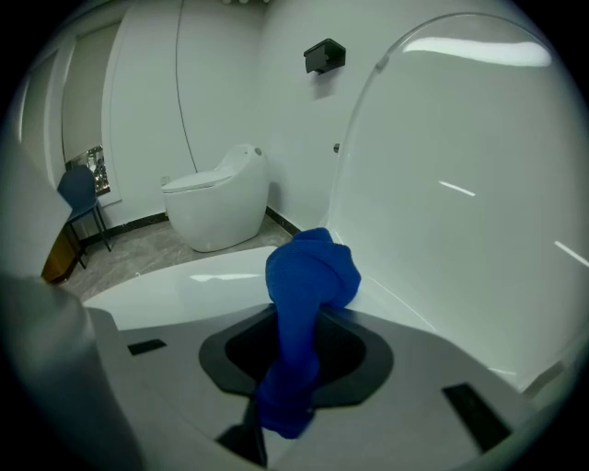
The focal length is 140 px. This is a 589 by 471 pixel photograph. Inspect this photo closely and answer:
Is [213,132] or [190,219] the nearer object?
[190,219]

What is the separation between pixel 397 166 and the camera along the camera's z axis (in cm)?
12.7

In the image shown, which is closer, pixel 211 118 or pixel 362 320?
pixel 362 320

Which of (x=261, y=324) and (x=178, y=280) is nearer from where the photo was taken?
(x=261, y=324)

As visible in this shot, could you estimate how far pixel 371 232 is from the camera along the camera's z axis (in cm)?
16.0

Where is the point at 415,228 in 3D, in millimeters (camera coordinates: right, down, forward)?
(125, -7, 120)

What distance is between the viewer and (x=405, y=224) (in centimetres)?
12.8

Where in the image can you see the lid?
[459, 184]

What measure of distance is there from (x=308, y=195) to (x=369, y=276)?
67.9cm

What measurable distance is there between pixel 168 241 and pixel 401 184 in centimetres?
129.1

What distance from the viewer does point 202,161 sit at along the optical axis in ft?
3.59

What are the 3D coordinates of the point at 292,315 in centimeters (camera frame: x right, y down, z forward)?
(-0.3, 5.5, 8.6)

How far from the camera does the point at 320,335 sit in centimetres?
8.2

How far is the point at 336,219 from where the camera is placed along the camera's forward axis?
0.19m

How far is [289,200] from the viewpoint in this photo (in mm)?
955

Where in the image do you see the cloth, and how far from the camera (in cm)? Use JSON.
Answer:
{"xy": [307, 275], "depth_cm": 9.3}

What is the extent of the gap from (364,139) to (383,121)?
3.3 centimetres

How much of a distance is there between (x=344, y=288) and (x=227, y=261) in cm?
12.2

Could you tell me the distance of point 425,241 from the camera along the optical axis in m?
0.11
